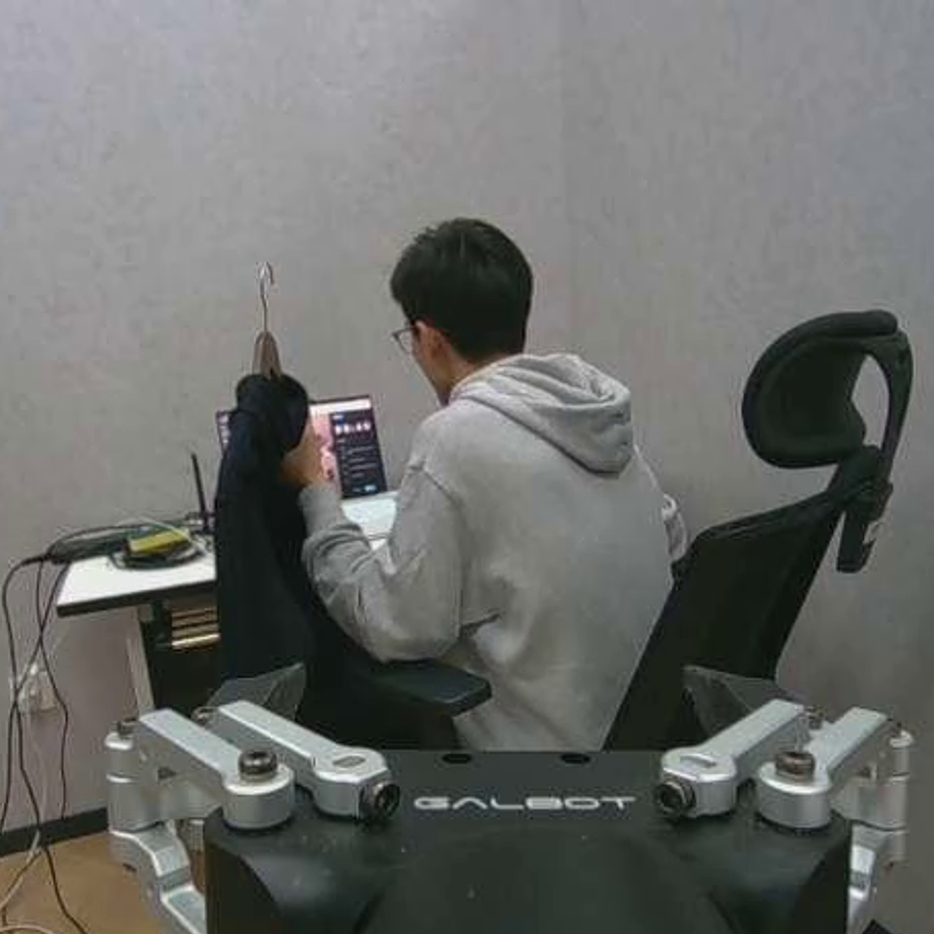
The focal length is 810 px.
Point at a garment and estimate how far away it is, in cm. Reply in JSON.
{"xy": [537, 537], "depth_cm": 100.5}
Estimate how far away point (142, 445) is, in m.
1.83
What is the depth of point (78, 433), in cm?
178.2
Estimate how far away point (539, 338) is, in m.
2.10
